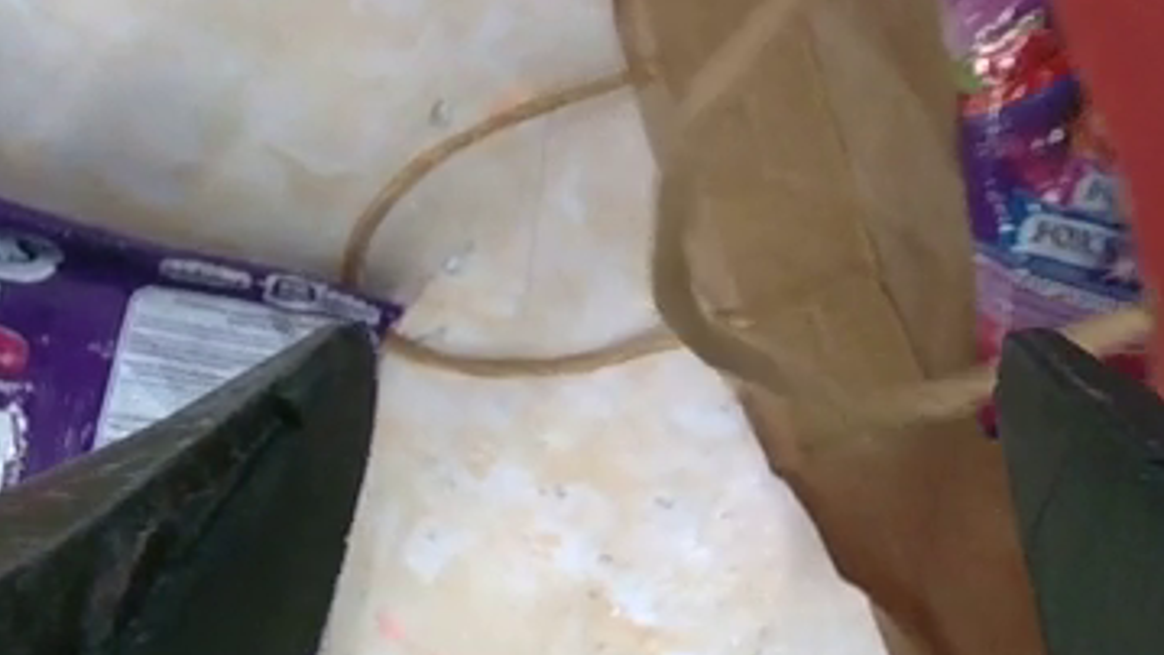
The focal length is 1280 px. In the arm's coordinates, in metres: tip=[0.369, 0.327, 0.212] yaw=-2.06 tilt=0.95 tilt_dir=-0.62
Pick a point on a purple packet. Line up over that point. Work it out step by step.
Purple packet: at (8, 338)
Where the gripper would land: (560, 276)
Gap right in the picture ≈ -0.128 m
Gap up in the picture ≈ -0.013 m
Picture right, in the arm's axes = (cos(yaw), sin(yaw)) = (cos(-2.06), sin(-2.06)) = (-0.470, -0.883)
Picture up, in the arm's axes = (-sin(yaw), cos(yaw)) = (0.883, -0.470)
Move = gap right × picture right + gap up × picture up = -0.128 × (-0.470, -0.883) + (-0.013) × (0.883, -0.470) = (0.049, 0.119) m
New position = tip + move = (0.369, 0.327) + (0.049, 0.119) = (0.418, 0.446) m
Length of the move = √(0.049² + 0.119²) = 0.129 m
Lined up before moving (within 0.02 m)? 0.129 ≥ 0.02, so no
